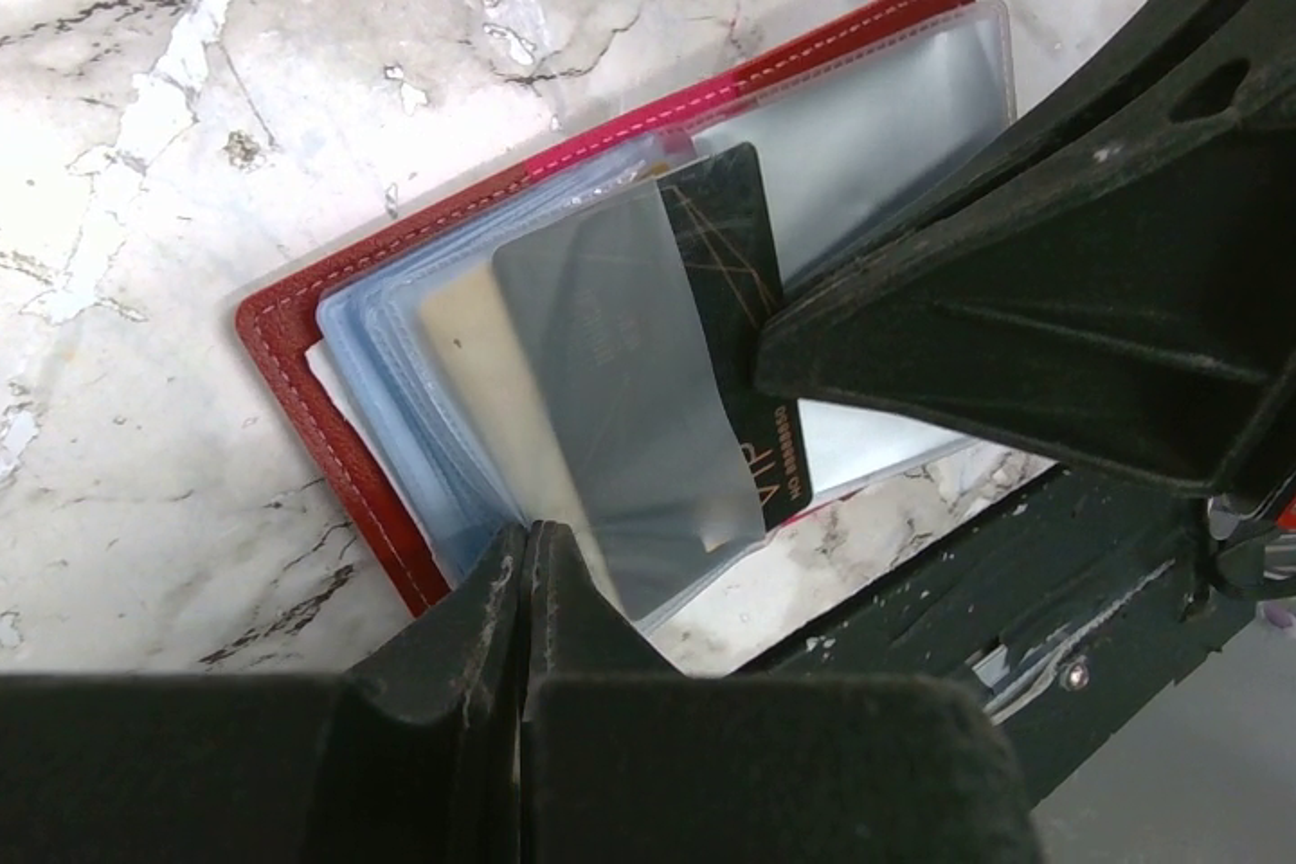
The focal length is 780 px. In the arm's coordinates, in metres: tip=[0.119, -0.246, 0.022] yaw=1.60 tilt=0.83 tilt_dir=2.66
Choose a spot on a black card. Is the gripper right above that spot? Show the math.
Black card: pixel (710, 193)
Going straight down, the gripper lands at: (505, 521)
Gap right in the image ≈ 0.034 m
Gap up in the image ≈ 0.065 m
Image right, in the arm's axes = (cos(yaw), sin(yaw)) = (cos(1.60), sin(1.60)) = (-0.029, 1.000)
Image up, in the arm's axes = (-sin(yaw), cos(yaw)) = (-1.000, -0.029)
Move = gap right × image right + gap up × image up = 0.034 × (-0.029, 1.000) + 0.065 × (-1.000, -0.029) = (-0.066, 0.032) m
Goal = tip + move = (0.119, -0.246) + (-0.066, 0.032) = (0.053, -0.214) m
Distance to move = √((-0.066)² + 0.032²) = 0.073 m
Lined up (within 0.02 m)? 0.073 ≥ 0.02, so no
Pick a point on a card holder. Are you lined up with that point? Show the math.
Card holder: pixel (276, 315)
Going straight down, the gripper lands at: (505, 521)
Gap right in the image ≈ -0.043 m
Gap up in the image ≈ 0.043 m
Image right, in the arm's axes = (cos(yaw), sin(yaw)) = (cos(1.60), sin(1.60)) = (-0.029, 1.000)
Image up, in the arm's axes = (-sin(yaw), cos(yaw)) = (-1.000, -0.029)
Move = gap right × image right + gap up × image up = -0.043 × (-0.029, 1.000) + 0.043 × (-1.000, -0.029) = (-0.042, -0.044) m
Goal = tip + move = (0.119, -0.246) + (-0.042, -0.044) = (0.077, -0.290) m
Distance to move = √((-0.042)² + (-0.044)²) = 0.061 m
Lined up (within 0.02 m)? 0.061 ≥ 0.02, so no
